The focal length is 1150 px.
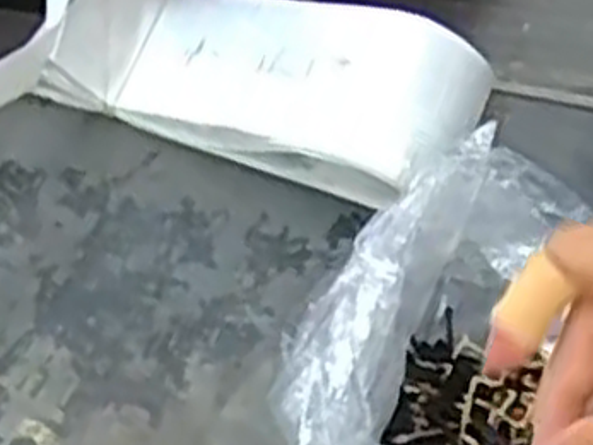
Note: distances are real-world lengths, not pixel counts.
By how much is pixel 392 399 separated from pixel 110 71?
23.3 centimetres

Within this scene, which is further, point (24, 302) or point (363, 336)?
point (24, 302)

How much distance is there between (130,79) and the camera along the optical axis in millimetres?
510

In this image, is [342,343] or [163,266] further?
[163,266]

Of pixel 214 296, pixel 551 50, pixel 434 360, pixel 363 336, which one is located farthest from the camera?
pixel 551 50

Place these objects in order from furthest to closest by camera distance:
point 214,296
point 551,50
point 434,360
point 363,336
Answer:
1. point 551,50
2. point 214,296
3. point 434,360
4. point 363,336

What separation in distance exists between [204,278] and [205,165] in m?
0.060

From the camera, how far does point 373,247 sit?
1.211 feet

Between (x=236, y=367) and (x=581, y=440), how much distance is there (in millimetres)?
158

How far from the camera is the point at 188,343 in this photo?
1.462 feet

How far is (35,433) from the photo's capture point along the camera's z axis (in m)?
0.418

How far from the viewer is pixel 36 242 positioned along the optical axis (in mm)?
473

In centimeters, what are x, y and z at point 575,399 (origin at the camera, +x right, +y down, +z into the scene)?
(8.2, 5.2, 34.2)

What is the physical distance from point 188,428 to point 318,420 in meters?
0.087

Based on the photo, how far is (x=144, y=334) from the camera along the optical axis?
446 mm

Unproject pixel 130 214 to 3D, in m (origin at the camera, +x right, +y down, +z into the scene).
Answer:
(-0.070, -0.003, 0.484)

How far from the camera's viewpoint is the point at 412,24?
48.7 cm

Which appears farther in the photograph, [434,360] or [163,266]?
[163,266]

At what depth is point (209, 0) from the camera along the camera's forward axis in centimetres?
53.1

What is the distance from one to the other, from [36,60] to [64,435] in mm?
173

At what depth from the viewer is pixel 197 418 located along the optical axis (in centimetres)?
42.2

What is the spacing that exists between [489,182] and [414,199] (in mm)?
32

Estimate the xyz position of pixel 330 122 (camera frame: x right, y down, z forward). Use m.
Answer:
(0.014, -0.041, 0.466)
